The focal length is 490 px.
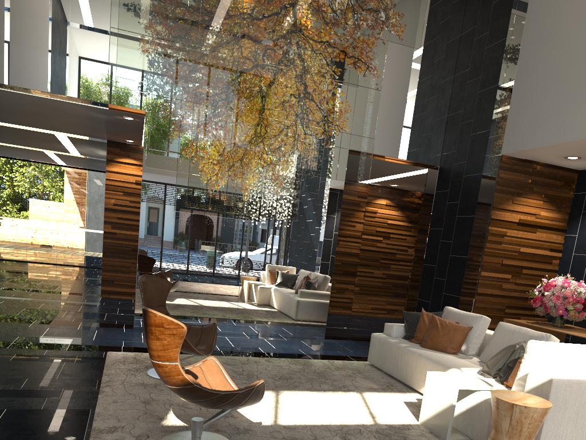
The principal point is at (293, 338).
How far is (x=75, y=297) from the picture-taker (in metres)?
8.85

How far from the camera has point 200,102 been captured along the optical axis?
218 inches

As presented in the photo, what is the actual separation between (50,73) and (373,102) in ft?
12.7

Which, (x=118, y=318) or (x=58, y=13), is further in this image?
(x=118, y=318)

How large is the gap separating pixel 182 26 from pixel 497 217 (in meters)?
4.41

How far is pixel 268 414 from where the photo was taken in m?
4.00

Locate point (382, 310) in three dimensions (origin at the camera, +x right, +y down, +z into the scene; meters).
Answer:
(2.02, -0.63, 11.13)

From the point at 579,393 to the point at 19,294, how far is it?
27.6ft

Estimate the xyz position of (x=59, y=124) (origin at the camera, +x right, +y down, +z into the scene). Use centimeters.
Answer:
(-369, -338, 780)

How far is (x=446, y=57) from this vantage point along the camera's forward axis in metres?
7.25

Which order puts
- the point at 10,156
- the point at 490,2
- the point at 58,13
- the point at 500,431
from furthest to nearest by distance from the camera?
the point at 10,156
the point at 490,2
the point at 58,13
the point at 500,431

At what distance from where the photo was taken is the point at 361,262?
1069cm

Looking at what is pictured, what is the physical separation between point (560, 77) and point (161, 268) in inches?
208

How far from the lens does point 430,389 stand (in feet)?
13.4

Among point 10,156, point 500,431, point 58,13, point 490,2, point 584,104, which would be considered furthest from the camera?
point 10,156

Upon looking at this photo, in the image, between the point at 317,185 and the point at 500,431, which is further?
the point at 317,185

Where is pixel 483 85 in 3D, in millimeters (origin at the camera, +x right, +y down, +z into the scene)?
(2593, -3433, 6703)

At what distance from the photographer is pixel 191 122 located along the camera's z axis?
5.55m

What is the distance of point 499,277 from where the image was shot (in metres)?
6.68

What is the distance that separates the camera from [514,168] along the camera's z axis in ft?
21.0

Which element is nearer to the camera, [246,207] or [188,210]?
[246,207]

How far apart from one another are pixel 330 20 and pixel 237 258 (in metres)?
3.09

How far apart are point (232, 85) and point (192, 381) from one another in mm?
4134
